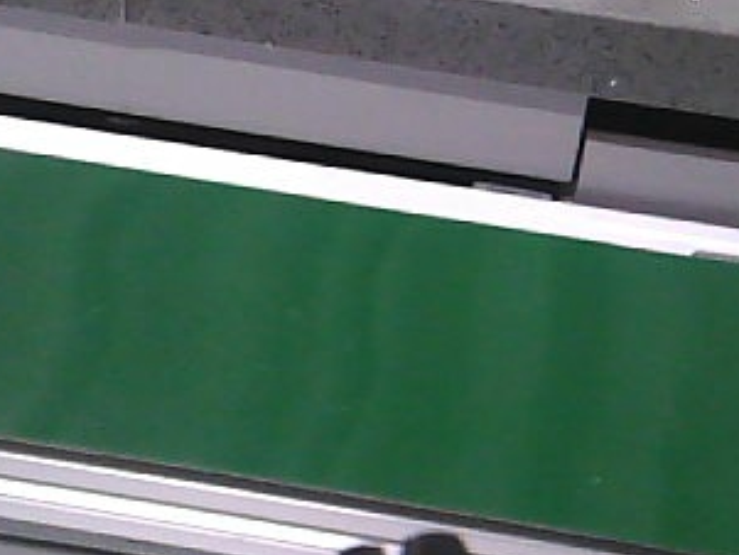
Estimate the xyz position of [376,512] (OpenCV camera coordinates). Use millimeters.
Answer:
(2, 54, 276)

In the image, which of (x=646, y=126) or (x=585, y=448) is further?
(x=646, y=126)

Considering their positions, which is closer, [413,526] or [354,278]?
[413,526]

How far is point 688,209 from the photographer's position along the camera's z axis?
584mm

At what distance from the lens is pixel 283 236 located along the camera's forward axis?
1.250ft

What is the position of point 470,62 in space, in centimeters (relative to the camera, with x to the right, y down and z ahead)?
(4.6, -9.7, 55.0)

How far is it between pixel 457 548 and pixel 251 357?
0.214 meters

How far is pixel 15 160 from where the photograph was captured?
1.340ft

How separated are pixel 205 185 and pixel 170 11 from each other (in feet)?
0.590

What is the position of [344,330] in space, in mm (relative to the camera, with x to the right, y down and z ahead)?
(-7, 15, 338)

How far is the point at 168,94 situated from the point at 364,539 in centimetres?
35.6

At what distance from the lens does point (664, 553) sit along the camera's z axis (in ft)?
0.887

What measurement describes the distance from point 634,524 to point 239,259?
14.8 centimetres

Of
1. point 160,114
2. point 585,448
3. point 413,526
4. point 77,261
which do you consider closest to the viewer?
point 413,526

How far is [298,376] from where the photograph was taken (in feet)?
1.037

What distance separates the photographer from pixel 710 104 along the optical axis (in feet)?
1.782

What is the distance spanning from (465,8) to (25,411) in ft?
1.031

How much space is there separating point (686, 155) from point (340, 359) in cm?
30.3

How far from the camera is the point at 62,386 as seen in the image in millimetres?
303

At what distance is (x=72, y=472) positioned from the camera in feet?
0.923

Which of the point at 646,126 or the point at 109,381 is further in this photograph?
the point at 646,126

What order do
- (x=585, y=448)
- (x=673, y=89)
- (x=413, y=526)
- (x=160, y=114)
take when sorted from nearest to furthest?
(x=413, y=526) < (x=585, y=448) < (x=673, y=89) < (x=160, y=114)

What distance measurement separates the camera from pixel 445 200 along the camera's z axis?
0.569 metres
